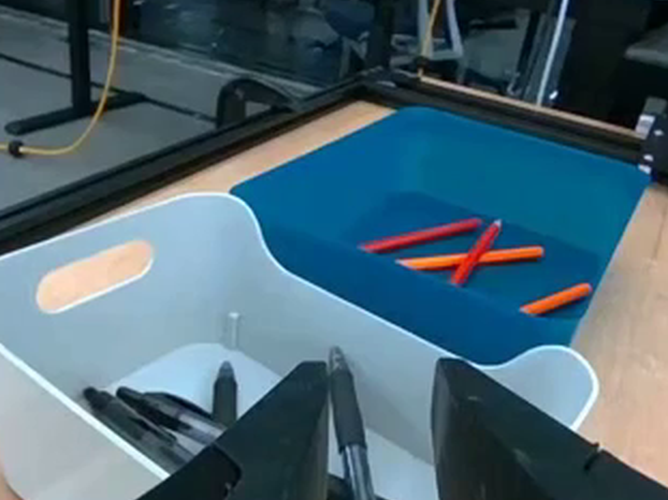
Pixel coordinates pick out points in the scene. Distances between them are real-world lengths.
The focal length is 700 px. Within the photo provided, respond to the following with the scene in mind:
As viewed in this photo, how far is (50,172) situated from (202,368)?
2.42m

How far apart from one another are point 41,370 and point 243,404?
9.0cm

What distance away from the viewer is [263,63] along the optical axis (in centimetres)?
386.7

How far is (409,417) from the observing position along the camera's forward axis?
295mm

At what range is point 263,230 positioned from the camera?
0.35 metres

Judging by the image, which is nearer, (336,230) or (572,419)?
(572,419)

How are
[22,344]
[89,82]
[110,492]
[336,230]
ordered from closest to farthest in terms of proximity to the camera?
[110,492] → [22,344] → [336,230] → [89,82]

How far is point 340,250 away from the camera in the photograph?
33.0cm

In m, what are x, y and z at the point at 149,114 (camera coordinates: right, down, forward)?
(-0.858, -0.626, 3.224)

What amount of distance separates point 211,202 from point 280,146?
0.32 m

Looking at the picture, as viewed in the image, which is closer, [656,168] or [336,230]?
[336,230]

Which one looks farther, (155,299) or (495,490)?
(155,299)

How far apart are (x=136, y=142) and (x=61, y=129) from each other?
32.1 cm

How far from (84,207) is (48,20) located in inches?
177.12

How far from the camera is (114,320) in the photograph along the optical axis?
0.30 m

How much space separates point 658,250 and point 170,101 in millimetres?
3092

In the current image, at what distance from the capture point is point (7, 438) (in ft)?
0.79

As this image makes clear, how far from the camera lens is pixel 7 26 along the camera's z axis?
4.15 m

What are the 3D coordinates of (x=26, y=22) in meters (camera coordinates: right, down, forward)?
(-1.922, -1.422, 4.330)

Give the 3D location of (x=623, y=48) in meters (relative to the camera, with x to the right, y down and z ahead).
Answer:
(0.413, -0.287, 1.005)

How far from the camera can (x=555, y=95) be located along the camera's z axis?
107.6cm

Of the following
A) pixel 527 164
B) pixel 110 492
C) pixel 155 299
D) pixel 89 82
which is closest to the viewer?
pixel 110 492

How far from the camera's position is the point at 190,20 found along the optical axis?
4188mm
